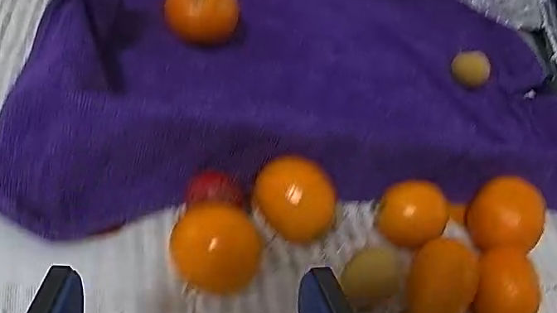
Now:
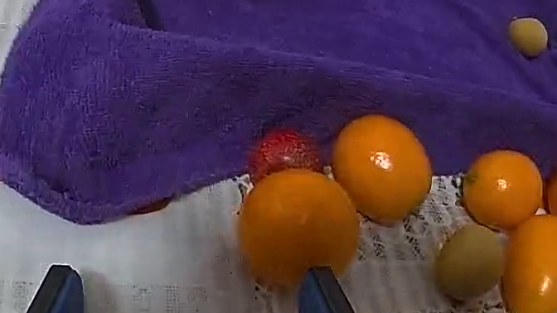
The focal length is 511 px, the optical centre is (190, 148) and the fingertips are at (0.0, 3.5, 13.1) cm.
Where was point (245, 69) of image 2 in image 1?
[177, 125]
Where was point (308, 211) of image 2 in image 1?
[217, 239]
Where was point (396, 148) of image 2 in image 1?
[304, 185]
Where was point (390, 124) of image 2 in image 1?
[302, 165]
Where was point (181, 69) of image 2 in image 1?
[127, 127]
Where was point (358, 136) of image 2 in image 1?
[273, 175]
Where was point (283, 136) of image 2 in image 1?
[212, 175]
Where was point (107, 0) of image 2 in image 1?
[74, 71]
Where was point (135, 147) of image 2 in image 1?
[95, 186]
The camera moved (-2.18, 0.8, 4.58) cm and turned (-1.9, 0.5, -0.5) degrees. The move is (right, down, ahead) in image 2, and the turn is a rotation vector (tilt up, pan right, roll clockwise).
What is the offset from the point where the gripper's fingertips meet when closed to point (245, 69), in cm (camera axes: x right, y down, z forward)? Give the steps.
Match in image 1: (177, 125)
Lens distortion: small
With the camera's turn undone = (177, 125) rotated by (1.9, -0.5, 0.5) degrees = (173, 108)
Disparity in x = 173 - 245 = -72 px
Pixels from centre = 173 - 190 = -17 px
Depth = (focal length * move right - pixels from centre * move ahead) / disparity = (511 * (-2.18) - (-17) * 4.58) / (-72) = (-1113.98 - (-77.86)) / (-72) = -1036.12 / (-72) = 14.4 cm
Right of the camera = (x - centre x) * depth / focal length = (245 - 190) * 14.4 / 511 = 1.5 cm
Down from the camera = (y - centre y) * depth / focal length = (69 - 148) * 14.4 / 511 = -2.2 cm
Offset = (right, down, depth) - fingertips = (1.5, -2.2, 14.4) - (0.0, 3.5, 13.1) = (1.5, -5.7, 1.3) cm
Between the fingers? no
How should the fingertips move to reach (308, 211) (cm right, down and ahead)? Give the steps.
Match in image 1: (217, 239)
Lens distortion: small
With the camera's turn undone = (217, 239) rotated by (1.9, -0.5, 0.5) degrees = (212, 222)
Disparity in x = 212 - 308 = -96 px
Pixels from centre = 212 - 190 = 22 px
Depth = (focal length * move right - pixels from centre * move ahead) / disparity = (511 * (-2.18) - 22 * 4.58) / (-96) = (-1113.98 - 100.76) / (-96) = -1214.74 / (-96) = 12.7 cm
Right of the camera = (x - centre x) * depth / focal length = (308 - 190) * 12.7 / 511 = 2.9 cm
Down from the camera = (y - centre y) * depth / focal length = (211 - 148) * 12.7 / 511 = 1.6 cm
Offset = (right, down, depth) - fingertips = (2.9, 1.6, 12.7) - (0.0, 3.5, 13.1) = (2.9, -1.9, -0.4) cm
Between the fingers? no
